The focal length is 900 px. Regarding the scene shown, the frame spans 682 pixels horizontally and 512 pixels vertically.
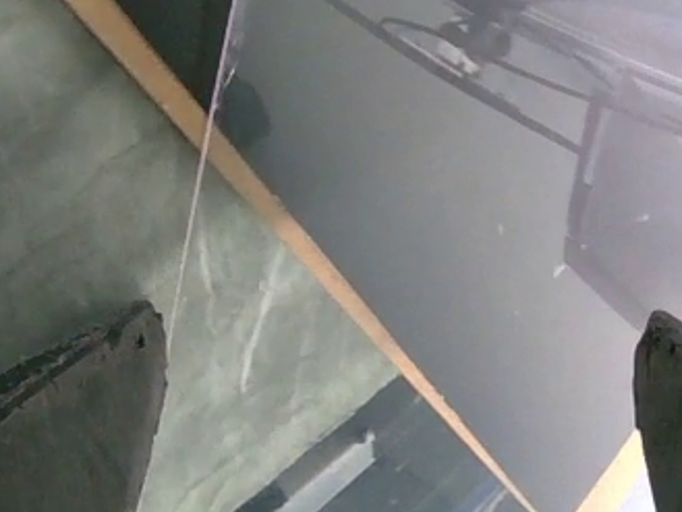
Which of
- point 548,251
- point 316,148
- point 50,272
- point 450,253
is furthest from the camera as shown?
point 548,251

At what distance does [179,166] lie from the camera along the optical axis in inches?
5.82

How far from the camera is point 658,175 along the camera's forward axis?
0.249 meters

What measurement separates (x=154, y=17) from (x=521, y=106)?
93mm

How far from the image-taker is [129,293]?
152 mm

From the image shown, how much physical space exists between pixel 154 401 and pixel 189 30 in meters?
0.058

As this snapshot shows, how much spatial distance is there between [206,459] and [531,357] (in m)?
0.104

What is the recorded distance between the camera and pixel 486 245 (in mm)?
210

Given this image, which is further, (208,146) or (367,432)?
(367,432)

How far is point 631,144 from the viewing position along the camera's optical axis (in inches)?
9.13

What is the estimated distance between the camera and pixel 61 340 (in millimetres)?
147

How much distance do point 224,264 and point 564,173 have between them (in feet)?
0.315

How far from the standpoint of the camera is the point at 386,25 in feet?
0.518

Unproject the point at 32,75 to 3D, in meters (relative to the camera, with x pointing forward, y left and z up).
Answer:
(0.125, 0.041, 0.024)

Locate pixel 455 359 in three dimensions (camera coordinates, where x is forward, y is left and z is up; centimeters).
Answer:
(22.5, -2.9, -2.6)

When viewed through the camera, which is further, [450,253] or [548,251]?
[548,251]

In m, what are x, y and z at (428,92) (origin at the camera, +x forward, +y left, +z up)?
(0.173, -0.017, 0.032)

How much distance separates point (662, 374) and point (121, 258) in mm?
86

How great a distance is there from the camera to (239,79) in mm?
143

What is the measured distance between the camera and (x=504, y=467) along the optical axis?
268 millimetres

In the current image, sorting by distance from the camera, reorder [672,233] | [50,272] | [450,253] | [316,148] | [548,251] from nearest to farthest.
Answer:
1. [50,272]
2. [316,148]
3. [450,253]
4. [548,251]
5. [672,233]

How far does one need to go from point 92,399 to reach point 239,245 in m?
0.051
